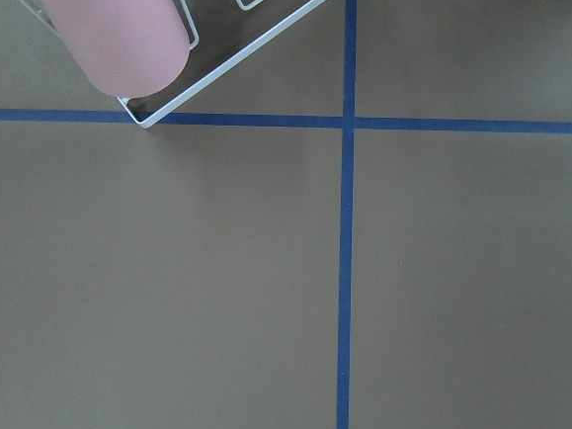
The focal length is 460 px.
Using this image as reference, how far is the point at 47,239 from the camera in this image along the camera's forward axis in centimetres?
38.3

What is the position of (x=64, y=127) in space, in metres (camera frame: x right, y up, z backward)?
(-0.185, 0.073, -0.390)

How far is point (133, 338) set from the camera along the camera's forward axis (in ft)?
1.230

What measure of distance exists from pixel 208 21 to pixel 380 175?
0.195m

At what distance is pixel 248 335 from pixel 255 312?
0.019m

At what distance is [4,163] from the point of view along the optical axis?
389 millimetres

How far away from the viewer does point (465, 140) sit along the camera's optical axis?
380 millimetres

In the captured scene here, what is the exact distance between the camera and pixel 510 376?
364mm

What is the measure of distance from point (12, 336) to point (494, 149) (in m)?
0.425

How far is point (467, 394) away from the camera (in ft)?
1.194

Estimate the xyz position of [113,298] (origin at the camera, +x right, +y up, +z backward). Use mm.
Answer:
(-141, -68, -378)

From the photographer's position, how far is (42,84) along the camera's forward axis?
393 millimetres

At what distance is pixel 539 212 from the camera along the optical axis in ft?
1.225

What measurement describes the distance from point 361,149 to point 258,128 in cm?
8.7

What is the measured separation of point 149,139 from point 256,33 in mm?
127

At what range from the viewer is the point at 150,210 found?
15.07 inches

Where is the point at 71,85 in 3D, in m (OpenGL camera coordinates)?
(-0.181, 0.109, -0.393)

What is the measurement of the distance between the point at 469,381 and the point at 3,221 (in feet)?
1.324
